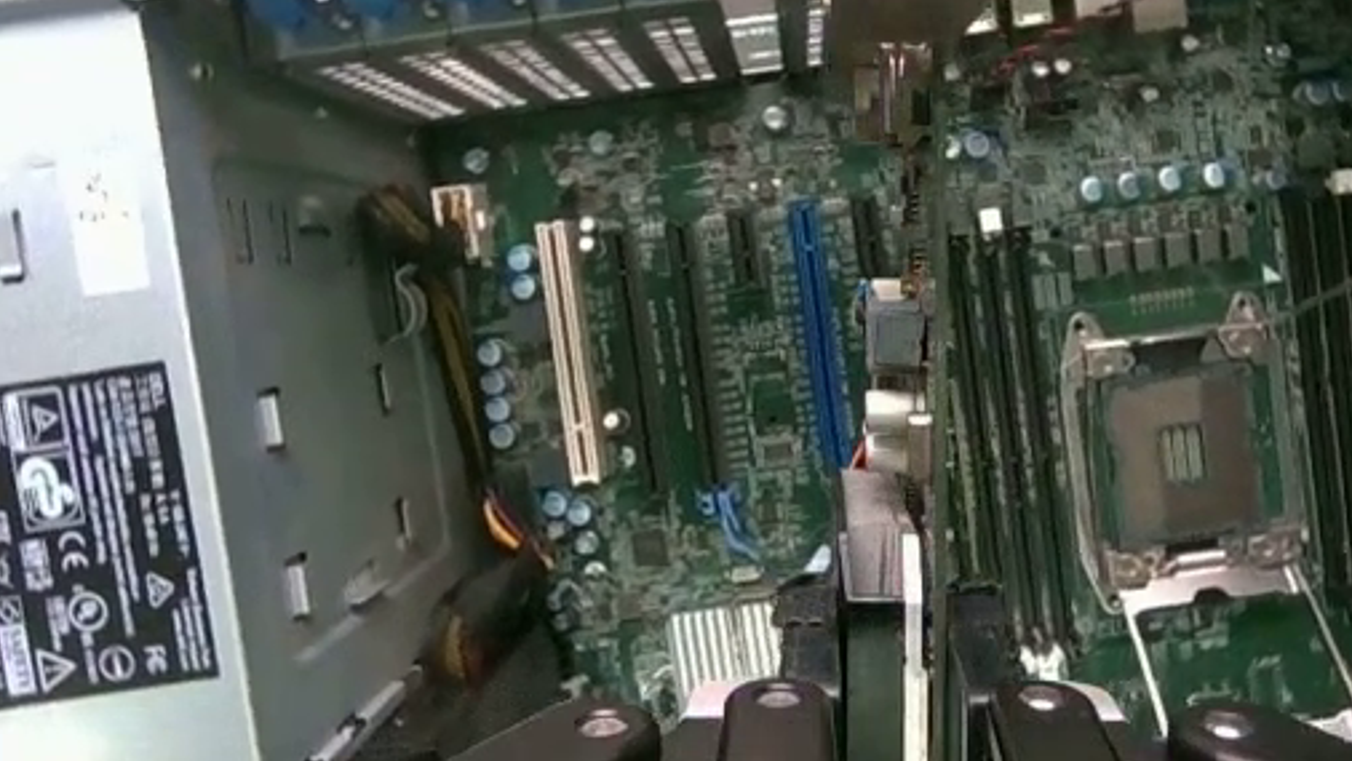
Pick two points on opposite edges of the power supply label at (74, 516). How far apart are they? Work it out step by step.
True size ≈ 6.4 cm
Opposite edges: (55, 379), (99, 694)
Size in the image = √((99 − 55)² + (694 − 379)²) = 318 px
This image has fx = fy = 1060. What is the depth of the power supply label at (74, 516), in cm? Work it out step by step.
Depth = focal length × true size / size in the image = 1060 × 6.4 / 318 = 21.3 cm
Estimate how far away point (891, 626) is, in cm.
13.9
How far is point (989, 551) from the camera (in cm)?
34.9
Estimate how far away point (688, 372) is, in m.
0.350
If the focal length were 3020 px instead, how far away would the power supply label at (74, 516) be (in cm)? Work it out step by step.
Depth = focal length × true size / size in the image = 3020 × 6.4 / 318 = 60.8 cm
